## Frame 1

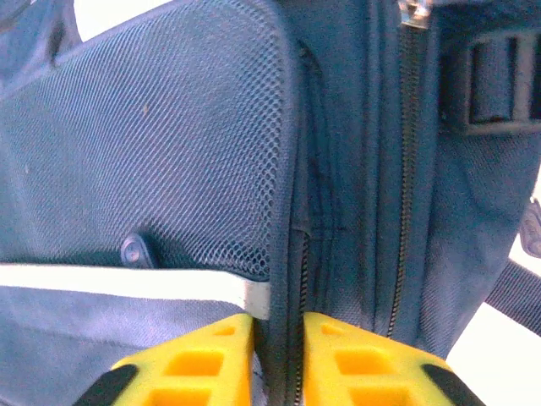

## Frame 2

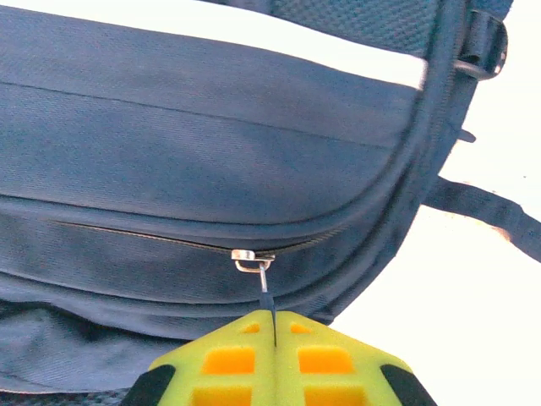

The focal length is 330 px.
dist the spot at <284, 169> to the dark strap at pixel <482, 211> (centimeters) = 16.7
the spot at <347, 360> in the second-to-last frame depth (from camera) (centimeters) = 7.1
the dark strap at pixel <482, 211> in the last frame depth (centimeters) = 21.5
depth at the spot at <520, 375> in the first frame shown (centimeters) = 15.4
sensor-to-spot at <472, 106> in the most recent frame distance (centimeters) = 23.0
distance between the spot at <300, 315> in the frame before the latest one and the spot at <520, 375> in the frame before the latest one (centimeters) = 13.8
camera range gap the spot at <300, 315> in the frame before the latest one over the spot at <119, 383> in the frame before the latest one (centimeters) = 2.9
